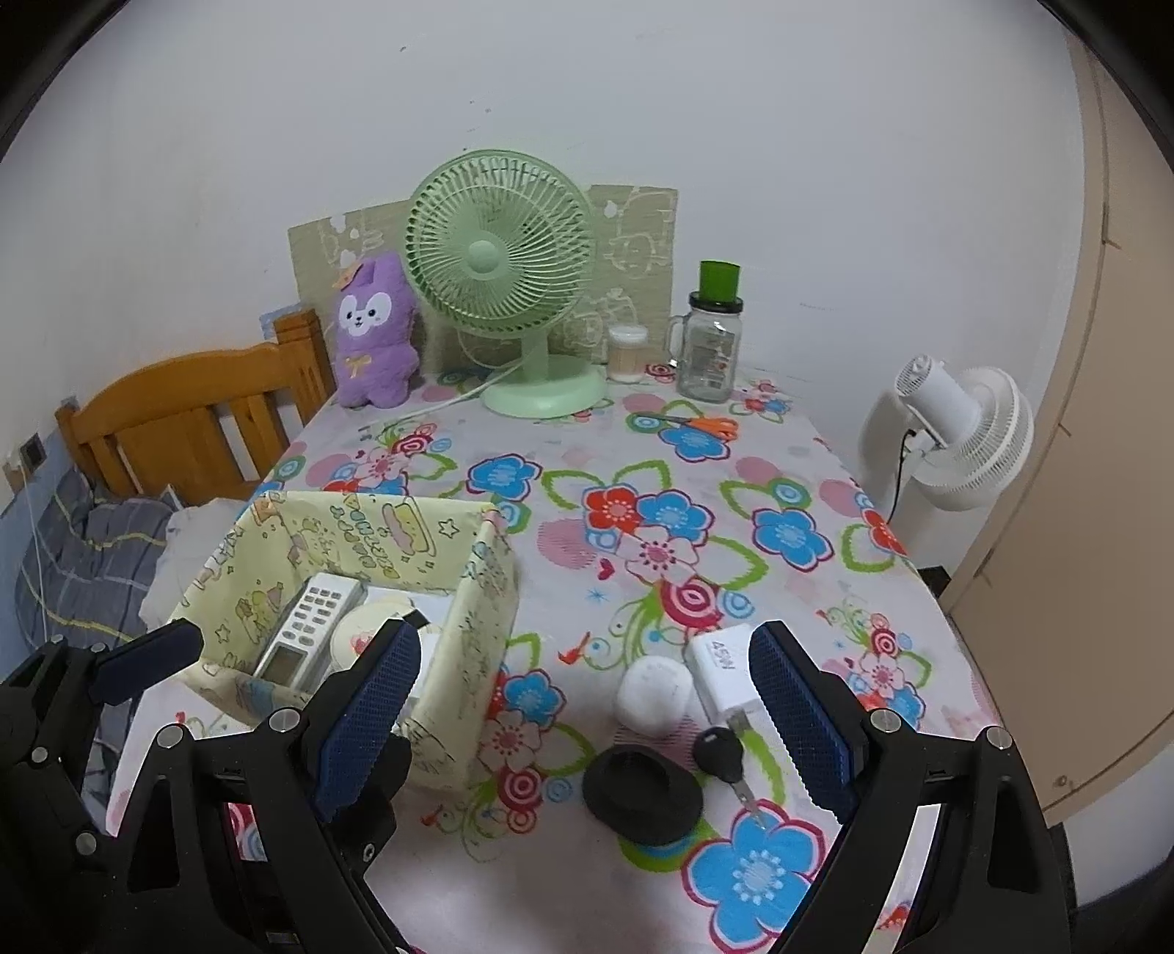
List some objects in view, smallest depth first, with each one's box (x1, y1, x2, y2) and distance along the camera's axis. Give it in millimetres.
black oval object: [583, 744, 703, 846], 208 mm
black car key: [692, 726, 766, 829], 232 mm
white remote control: [254, 572, 365, 692], 254 mm
white power adapter: [685, 624, 763, 734], 261 mm
green desk fan: [404, 150, 605, 418], 381 mm
orange scissors: [646, 414, 739, 443], 527 mm
glass mason jar mug: [666, 261, 743, 403], 538 mm
purple plush toy: [335, 252, 419, 408], 552 mm

